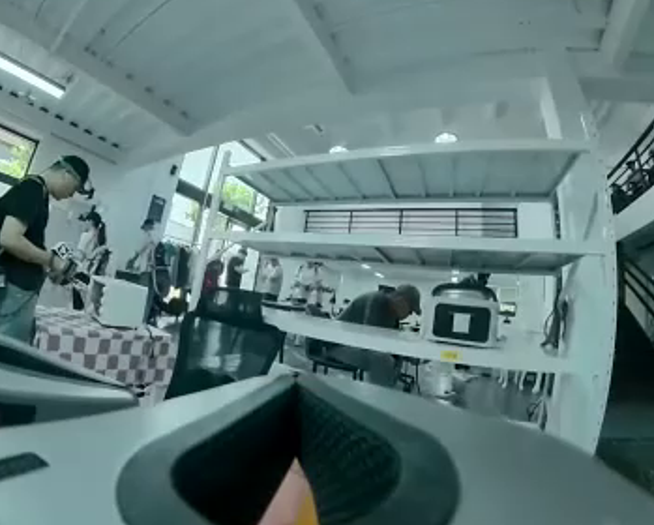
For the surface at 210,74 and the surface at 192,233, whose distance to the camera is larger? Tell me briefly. That would be the surface at 192,233.
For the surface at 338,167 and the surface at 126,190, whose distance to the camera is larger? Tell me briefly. That would be the surface at 126,190.
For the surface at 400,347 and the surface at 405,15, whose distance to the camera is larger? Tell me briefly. That would be the surface at 405,15.
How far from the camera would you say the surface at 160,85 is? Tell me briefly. It's about 2.18m away.
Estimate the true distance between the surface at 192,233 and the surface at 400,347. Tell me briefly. Somewhere around 4.81m.
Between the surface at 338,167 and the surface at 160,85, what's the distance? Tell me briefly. That's roughly 2.18m.
